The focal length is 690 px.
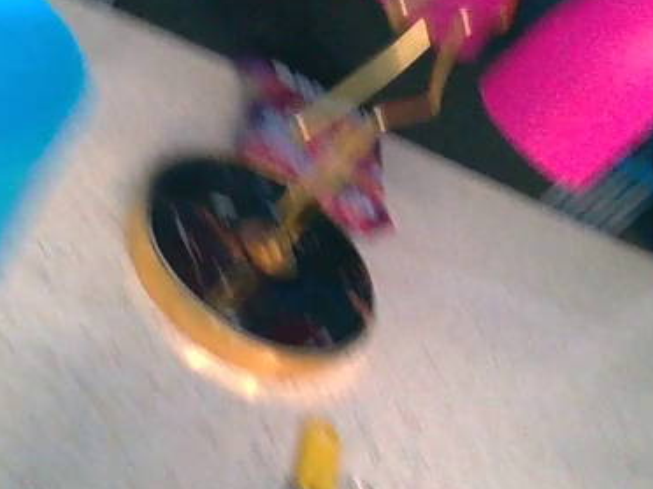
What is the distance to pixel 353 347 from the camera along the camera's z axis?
0.379 meters

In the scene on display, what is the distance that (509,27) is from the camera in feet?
1.960

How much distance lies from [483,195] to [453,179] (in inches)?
1.48

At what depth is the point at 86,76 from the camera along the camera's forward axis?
14.5 centimetres

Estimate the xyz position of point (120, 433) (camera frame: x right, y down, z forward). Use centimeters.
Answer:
(-8.8, 8.1, 28.1)

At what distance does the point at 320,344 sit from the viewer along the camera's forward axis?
364mm

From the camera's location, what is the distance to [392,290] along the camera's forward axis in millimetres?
479

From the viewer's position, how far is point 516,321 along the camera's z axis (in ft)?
1.822

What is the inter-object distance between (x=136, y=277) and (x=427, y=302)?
22.8cm

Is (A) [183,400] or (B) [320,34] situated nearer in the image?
(A) [183,400]

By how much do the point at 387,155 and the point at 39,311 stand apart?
15.27 inches

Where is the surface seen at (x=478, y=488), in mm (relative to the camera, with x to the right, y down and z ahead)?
(88, 141, 395)

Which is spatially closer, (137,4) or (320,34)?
(137,4)

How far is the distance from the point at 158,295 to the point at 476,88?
404mm

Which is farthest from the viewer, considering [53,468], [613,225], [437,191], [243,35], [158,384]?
[613,225]

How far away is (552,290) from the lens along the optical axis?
63.4 cm

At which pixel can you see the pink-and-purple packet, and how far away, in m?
[362,198], 0.497 m

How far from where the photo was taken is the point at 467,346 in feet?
1.599
